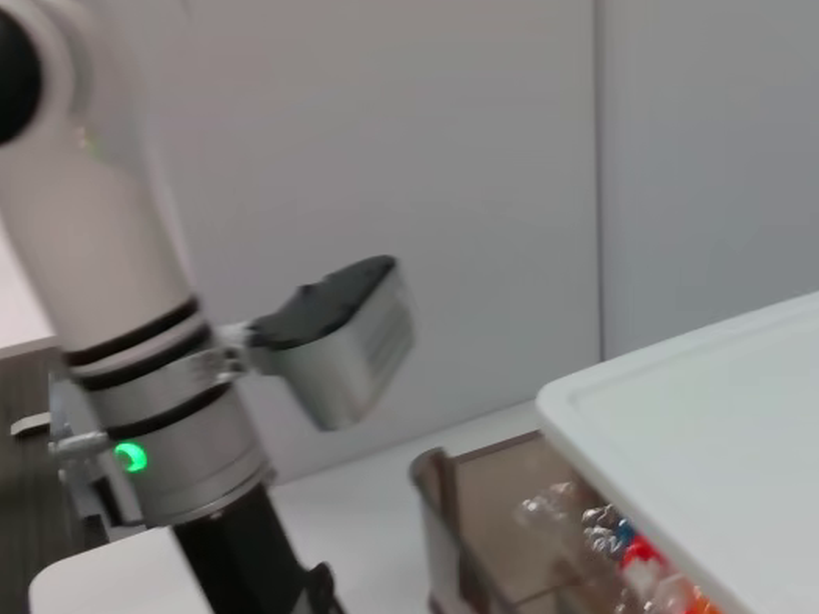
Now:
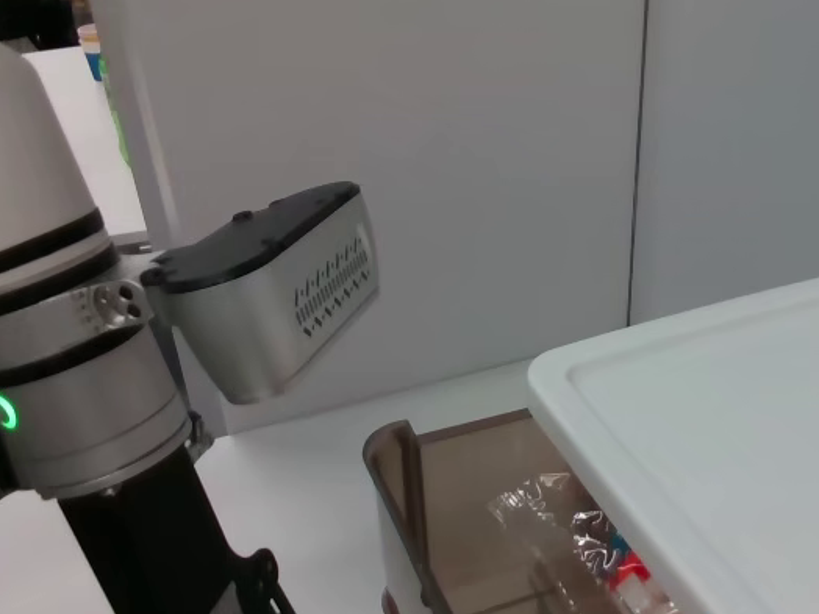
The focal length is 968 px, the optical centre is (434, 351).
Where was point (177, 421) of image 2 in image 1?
[260, 457]
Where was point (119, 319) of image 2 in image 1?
[223, 376]
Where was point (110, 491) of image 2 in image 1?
[216, 514]
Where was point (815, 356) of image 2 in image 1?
[764, 370]
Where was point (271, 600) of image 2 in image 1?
[330, 608]
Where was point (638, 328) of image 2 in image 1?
[622, 358]
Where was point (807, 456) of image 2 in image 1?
[764, 447]
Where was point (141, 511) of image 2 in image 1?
[238, 532]
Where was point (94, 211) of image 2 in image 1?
[192, 295]
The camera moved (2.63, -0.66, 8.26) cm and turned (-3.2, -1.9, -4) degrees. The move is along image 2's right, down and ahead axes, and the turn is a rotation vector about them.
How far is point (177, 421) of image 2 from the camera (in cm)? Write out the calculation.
In image 1: (260, 457)
Lens distortion: small
Without the rotation = (260, 457) rotated by (3.2, 1.9, 4) degrees = (289, 391)
Parallax in x = 289 - 177 = 112 px
Pixels from centre = 289 - 434 = -145 px
Depth = (focal length * move right - pixels from centre * move ahead) / parallax = (968 * 2.63 - (-145) * 8.26) / 112 = (2545.84 - (-1197.7)) / 112 = 3743.54 / 112 = 33.4 cm
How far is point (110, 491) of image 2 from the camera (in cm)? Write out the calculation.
In image 1: (216, 514)
Lens distortion: small
Without the rotation = (216, 514) rotated by (3.2, 1.9, 4) degrees = (242, 444)
Parallax in x = 242 - 110 = 132 px
Pixels from centre = 242 - 434 = -192 px
Depth = (focal length * move right - pixels from centre * move ahead) / parallax = (968 * 2.63 - (-192) * 8.26) / 132 = (2545.84 - (-1585.92)) / 132 = 4131.76 / 132 = 31.3 cm
